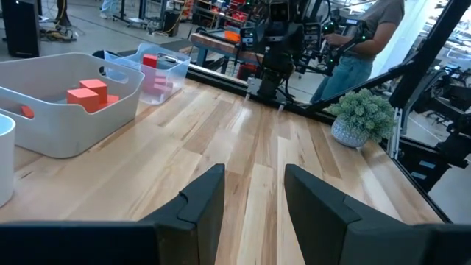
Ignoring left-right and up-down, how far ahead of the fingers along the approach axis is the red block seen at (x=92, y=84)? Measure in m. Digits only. 0.280
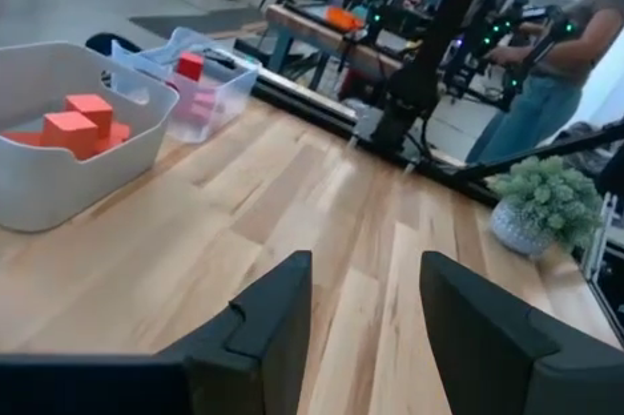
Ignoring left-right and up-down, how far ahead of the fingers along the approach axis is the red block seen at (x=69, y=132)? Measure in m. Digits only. 0.244
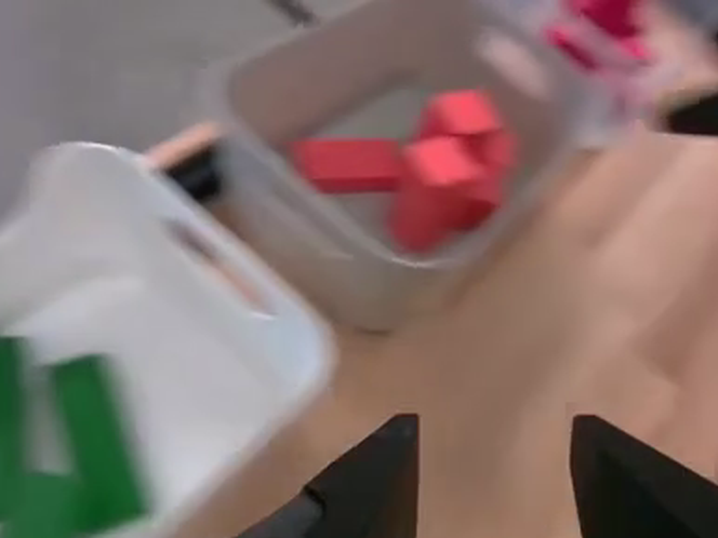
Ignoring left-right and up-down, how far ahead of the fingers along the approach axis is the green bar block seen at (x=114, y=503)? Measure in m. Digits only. 0.107
